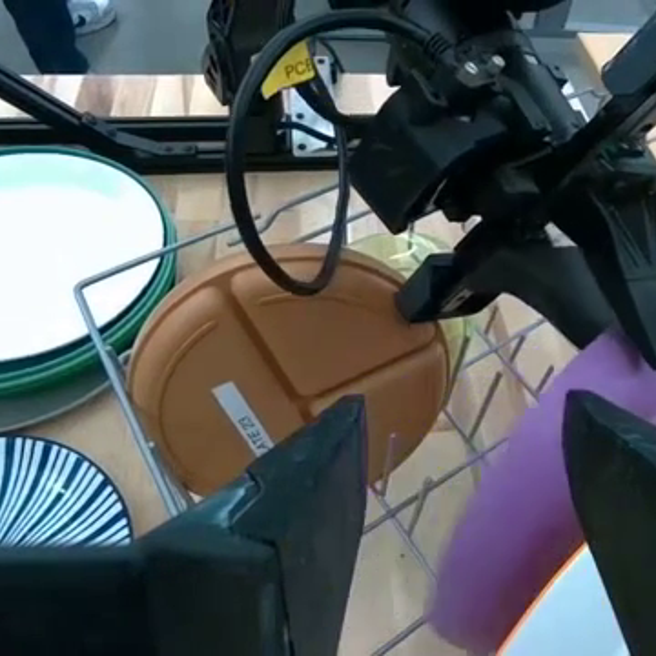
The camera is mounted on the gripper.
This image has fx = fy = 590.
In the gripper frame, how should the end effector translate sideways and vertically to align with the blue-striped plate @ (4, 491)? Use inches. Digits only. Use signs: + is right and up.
[-11.5, -7.7]

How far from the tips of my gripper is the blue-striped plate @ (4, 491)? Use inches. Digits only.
16.9

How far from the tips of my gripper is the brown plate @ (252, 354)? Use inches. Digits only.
8.5

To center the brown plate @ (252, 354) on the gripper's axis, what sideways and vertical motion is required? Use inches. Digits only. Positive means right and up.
[-3.6, -2.6]

